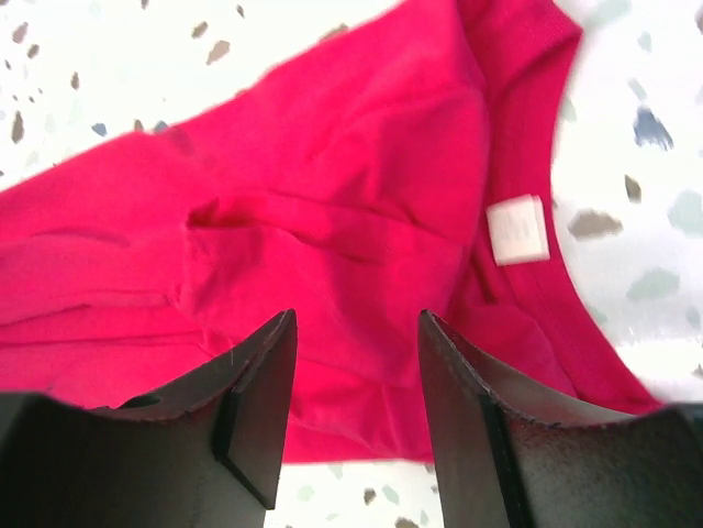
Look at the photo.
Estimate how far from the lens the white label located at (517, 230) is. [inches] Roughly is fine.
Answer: 7 in
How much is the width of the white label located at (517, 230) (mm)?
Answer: 25 mm
